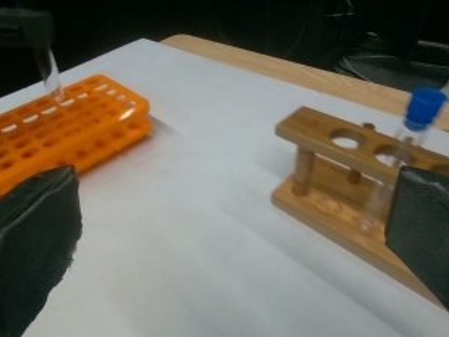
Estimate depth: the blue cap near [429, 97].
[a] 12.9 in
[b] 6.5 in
[b]
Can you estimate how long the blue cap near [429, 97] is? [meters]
0.022 m
